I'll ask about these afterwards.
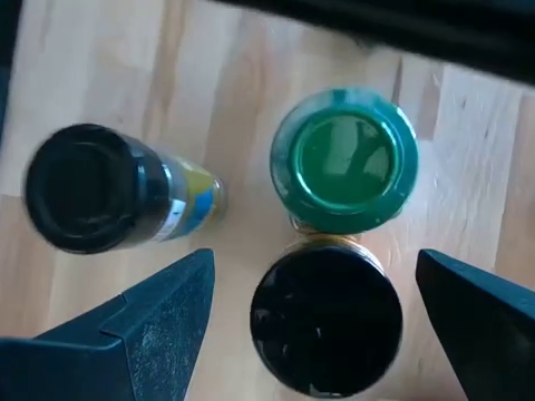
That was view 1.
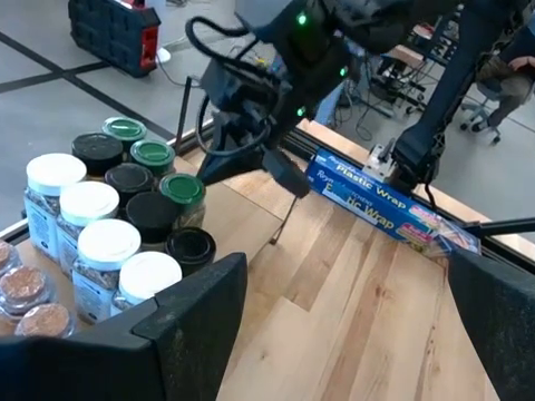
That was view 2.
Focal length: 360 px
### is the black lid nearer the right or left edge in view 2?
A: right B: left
B

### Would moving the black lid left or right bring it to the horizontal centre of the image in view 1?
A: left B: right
B

